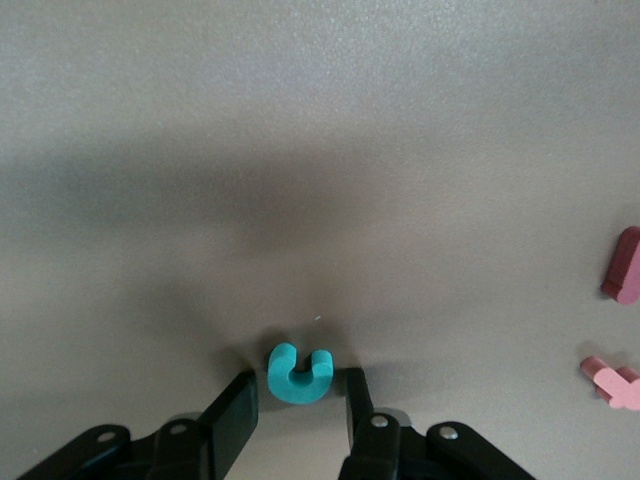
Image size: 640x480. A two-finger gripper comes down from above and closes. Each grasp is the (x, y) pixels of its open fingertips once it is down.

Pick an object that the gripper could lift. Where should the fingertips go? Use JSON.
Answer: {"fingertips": [[238, 373], [359, 370]]}

